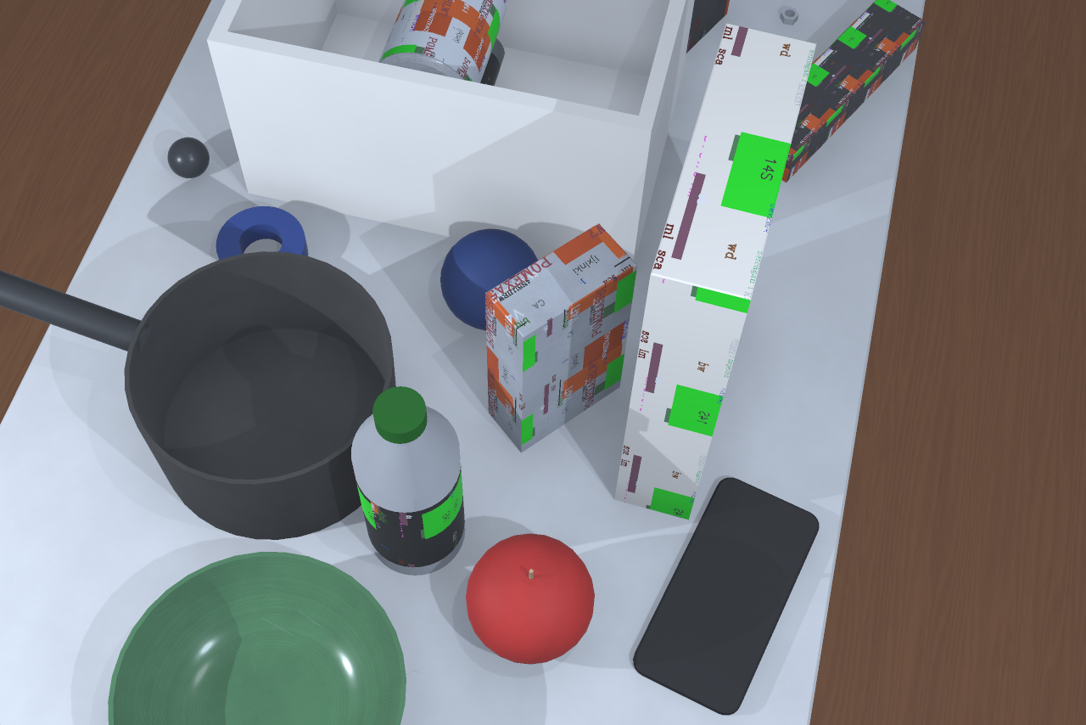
The phone at pixel 726,596 is how far from the camera?
[A] 44.0 centimetres [B] 91.9 centimetres [C] 21.1 centimetres
[B] 91.9 centimetres
How far into the scene is the box at pixel 709,265, counting from the camera?
[A] 36.1 centimetres [B] 18.1 centimetres [C] 71.7 centimetres
[C] 71.7 centimetres
Is the camera more than 40 centimetres away from the ball at pixel 481,271?
[A] No [B] Yes
[B] Yes
Which one is less deep in the scene, point 878,317 or point 310,131?
[A] point 310,131 [B] point 878,317
[A] point 310,131
How far from the camera would you say point 659,605 is?
[A] 91.6 centimetres [B] 178.9 centimetres
[A] 91.6 centimetres
Using depth, how far is point 659,605 from the ball at pixel 481,271?
[A] 86.9 centimetres [B] 47.1 centimetres [C] 25.5 centimetres
[C] 25.5 centimetres
What depth does the camera see point 722,422 at?
[A] 31.1 centimetres [B] 67.3 centimetres [C] 45.8 centimetres [D] 99.1 centimetres
[D] 99.1 centimetres
Would point 295,42 be farther from the viewpoint than point 235,514?
[A] Yes [B] No
[A] Yes
